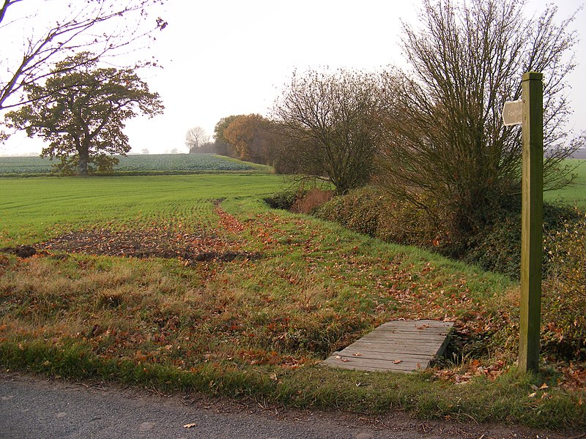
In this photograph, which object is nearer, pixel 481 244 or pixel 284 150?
pixel 481 244

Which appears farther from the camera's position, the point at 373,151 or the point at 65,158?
the point at 65,158

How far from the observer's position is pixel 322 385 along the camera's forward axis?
4.61 meters

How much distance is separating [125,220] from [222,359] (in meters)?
19.7

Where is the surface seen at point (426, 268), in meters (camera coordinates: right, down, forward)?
(3.47, 1.28, 12.83)

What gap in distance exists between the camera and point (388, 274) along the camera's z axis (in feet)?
41.7

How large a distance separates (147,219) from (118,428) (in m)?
21.2

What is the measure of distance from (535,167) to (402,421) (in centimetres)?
261

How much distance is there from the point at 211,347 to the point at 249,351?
1.85 ft

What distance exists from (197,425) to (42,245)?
1422cm

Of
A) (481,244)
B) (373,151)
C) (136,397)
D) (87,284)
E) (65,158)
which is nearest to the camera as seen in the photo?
(136,397)

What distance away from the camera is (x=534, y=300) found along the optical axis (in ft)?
15.5

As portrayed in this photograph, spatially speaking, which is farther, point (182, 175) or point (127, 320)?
point (182, 175)

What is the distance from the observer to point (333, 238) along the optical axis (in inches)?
664

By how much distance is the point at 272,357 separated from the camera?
6.05m

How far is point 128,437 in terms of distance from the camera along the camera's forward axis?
12.6 ft

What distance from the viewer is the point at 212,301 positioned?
28.8 ft

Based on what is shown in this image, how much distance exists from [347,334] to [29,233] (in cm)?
1554

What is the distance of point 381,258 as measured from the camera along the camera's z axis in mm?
14336

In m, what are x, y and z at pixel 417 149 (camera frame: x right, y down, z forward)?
(3.91, -2.20, 15.56)

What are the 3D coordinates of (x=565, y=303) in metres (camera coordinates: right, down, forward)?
(3.01, 0.93, 5.46)

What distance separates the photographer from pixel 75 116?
52.2m

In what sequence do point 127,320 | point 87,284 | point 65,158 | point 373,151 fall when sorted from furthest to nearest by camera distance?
point 65,158 → point 373,151 → point 87,284 → point 127,320
